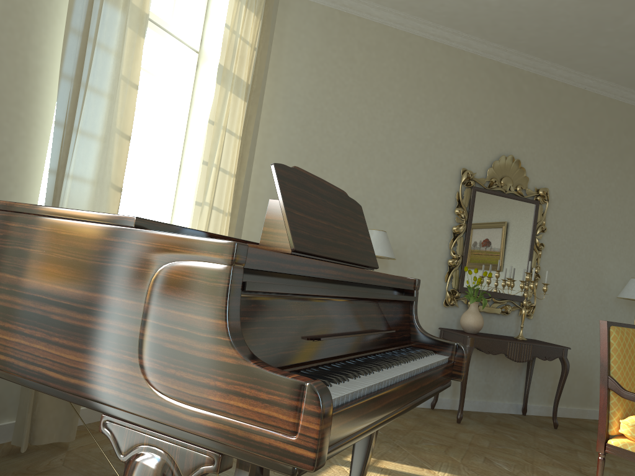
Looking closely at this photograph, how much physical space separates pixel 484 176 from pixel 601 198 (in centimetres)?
152

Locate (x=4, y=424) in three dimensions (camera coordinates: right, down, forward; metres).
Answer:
(-1.62, 0.97, 2.85)

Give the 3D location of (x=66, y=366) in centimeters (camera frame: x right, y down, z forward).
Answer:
(-59, 30, 129)

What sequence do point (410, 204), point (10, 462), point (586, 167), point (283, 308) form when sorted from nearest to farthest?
point (283, 308) < point (10, 462) < point (410, 204) < point (586, 167)

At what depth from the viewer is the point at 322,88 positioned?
4.92 m

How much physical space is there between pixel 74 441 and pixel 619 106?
6.15 metres

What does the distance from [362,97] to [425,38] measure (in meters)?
0.91

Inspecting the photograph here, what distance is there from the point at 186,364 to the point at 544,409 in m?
5.45

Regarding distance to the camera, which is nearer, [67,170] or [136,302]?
[136,302]

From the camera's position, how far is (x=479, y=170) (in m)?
5.47

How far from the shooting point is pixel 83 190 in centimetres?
296

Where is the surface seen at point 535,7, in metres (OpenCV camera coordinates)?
(1.84, -1.95, 4.64)

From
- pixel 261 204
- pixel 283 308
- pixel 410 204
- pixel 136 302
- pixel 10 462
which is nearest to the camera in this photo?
pixel 136 302

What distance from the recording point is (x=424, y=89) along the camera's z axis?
527cm

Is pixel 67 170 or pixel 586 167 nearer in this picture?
pixel 67 170

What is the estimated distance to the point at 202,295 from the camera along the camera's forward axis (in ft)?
3.79

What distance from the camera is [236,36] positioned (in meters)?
4.00

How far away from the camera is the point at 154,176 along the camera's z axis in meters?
4.10

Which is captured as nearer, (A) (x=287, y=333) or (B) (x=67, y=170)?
(A) (x=287, y=333)

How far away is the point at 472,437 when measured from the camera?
4379mm

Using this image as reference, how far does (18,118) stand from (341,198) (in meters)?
1.81

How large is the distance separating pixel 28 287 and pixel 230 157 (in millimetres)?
2801

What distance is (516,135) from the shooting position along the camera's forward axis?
18.4ft
